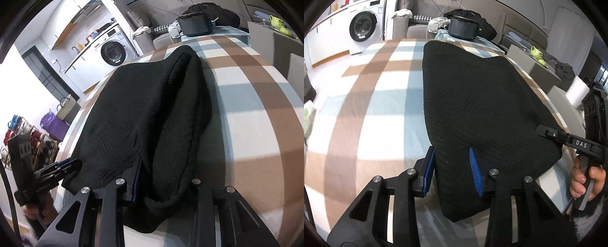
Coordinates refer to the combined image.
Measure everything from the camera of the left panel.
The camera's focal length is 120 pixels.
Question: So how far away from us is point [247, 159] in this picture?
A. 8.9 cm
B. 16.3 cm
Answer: A.

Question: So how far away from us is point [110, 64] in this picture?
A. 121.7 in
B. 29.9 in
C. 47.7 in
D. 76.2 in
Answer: D.

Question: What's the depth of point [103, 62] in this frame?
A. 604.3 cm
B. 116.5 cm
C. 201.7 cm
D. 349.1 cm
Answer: C.

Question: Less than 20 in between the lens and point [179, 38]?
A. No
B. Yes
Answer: A.

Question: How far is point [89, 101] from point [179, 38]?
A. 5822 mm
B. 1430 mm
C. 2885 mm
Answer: B.

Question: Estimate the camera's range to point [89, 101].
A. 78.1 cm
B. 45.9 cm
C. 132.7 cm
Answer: B.

